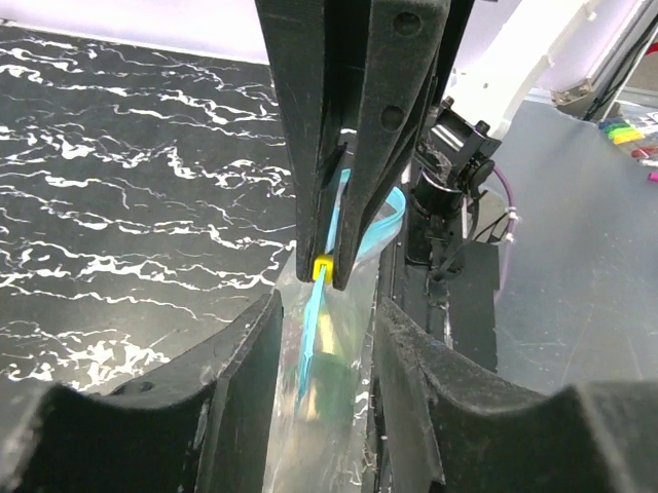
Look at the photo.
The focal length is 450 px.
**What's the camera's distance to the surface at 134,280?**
The surface at 134,280 has a depth from the camera of 48.7 centimeters.

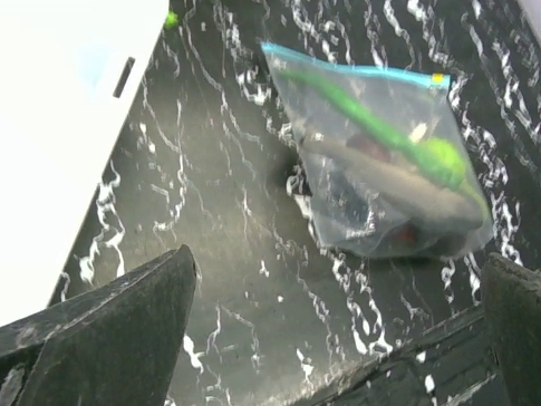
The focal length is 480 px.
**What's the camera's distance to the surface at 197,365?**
The surface at 197,365 has a depth from the camera of 44.7 centimeters.

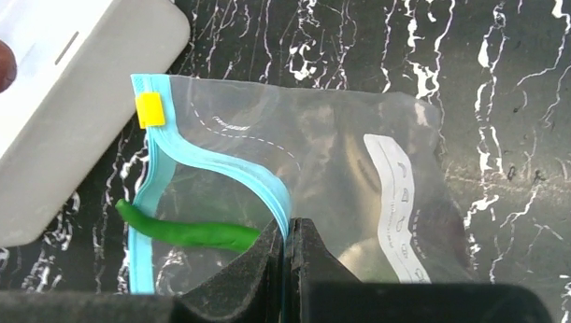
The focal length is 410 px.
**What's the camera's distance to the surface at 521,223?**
The surface at 521,223 has a depth from the camera of 33.4 centimeters.

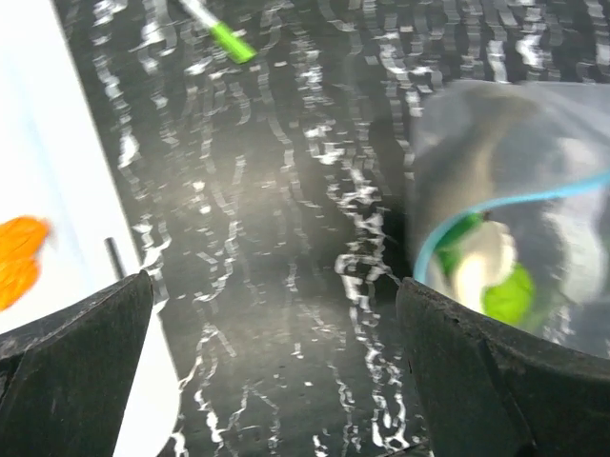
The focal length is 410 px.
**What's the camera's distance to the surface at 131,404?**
The surface at 131,404 has a depth from the camera of 21.4 centimeters.

